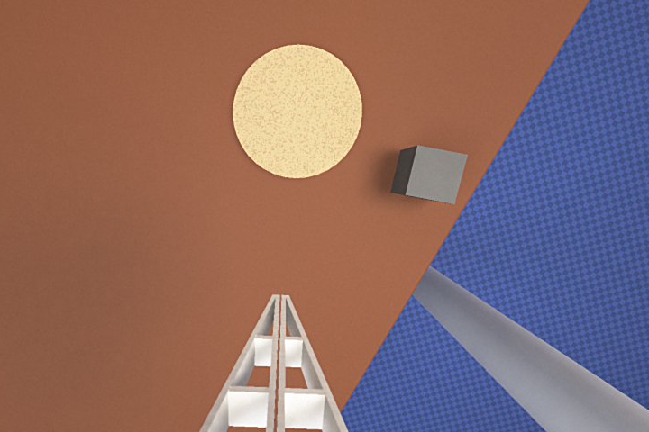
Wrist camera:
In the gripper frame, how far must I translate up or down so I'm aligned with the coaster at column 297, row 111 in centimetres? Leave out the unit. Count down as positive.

-8.0

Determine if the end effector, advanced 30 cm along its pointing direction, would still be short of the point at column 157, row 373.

No.

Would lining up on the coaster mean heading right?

Yes.

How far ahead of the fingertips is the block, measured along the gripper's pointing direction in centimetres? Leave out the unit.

11.0

